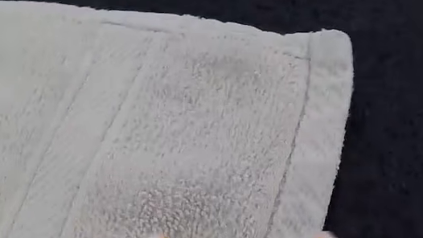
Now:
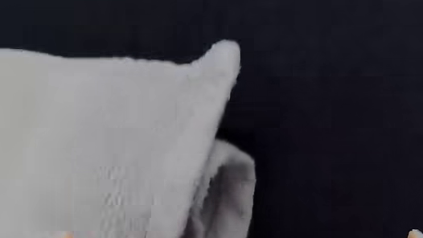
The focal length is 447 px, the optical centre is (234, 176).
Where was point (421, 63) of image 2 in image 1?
out of view
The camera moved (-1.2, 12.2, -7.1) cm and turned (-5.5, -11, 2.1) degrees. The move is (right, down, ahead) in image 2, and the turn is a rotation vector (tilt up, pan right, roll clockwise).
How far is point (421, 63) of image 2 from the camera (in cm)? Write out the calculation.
In image 1: out of view, so can't triangulate
Estimated depth: about 15.5 cm
